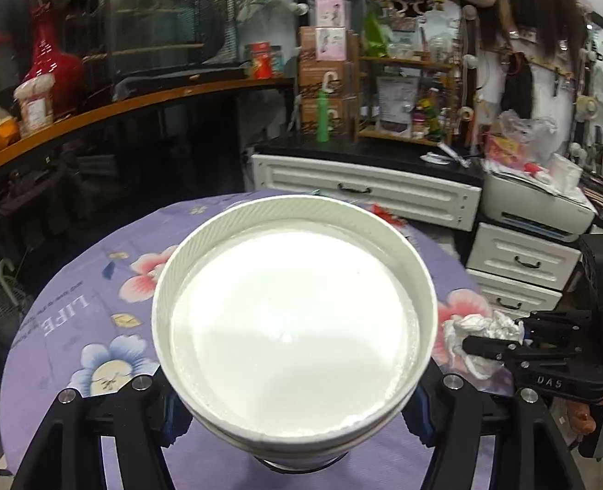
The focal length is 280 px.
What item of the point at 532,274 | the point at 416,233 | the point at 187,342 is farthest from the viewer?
the point at 532,274

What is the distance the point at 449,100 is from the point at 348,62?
1.337 feet

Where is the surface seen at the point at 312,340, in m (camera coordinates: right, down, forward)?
(0.003, 0.029, 0.082)

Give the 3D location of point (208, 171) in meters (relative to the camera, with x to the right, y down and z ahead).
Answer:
(-0.549, -0.439, 1.576)

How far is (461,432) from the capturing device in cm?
5.2

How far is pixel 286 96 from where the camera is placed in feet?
3.81

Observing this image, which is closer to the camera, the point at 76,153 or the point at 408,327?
the point at 408,327

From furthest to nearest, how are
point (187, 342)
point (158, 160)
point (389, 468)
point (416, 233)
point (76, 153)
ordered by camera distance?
point (76, 153)
point (158, 160)
point (416, 233)
point (389, 468)
point (187, 342)

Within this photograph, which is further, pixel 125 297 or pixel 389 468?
pixel 125 297

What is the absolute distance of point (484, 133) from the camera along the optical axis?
34.34 inches

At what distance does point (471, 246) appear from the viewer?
2.659 ft

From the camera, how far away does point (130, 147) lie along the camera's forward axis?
144.3cm

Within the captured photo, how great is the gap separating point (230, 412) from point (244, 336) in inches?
0.96

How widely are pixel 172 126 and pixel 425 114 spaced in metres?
1.39

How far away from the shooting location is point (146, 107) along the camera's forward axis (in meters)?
0.57

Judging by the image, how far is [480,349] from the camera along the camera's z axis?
193 millimetres

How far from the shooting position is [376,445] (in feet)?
0.66

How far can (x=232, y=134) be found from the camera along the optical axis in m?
1.40

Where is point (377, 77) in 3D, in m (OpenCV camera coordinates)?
(0.294, -0.654, 0.936)

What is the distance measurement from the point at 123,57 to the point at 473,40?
1.18 m

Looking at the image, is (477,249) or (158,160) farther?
(158,160)

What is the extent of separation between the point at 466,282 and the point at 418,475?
0.982ft
